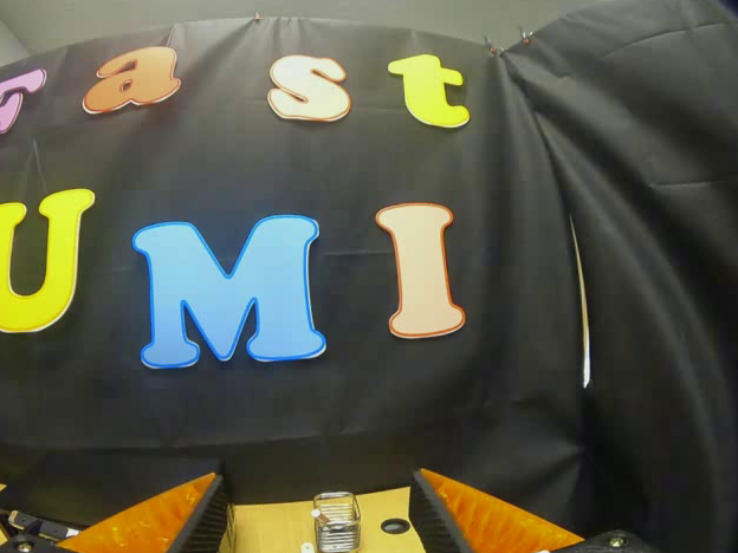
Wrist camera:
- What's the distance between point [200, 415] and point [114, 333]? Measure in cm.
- about 25.7 centimeters
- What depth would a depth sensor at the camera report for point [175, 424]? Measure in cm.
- about 63.5 centimeters
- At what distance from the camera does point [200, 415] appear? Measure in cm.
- about 65.5 centimeters
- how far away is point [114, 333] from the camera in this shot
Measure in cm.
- about 60.8 centimeters
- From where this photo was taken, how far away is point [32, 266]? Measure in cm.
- about 55.1 centimeters
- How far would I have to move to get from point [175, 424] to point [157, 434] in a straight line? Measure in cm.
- about 4.8 centimeters
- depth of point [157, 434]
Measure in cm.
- about 61.9 centimeters
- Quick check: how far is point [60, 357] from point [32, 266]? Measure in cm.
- about 22.8 centimeters
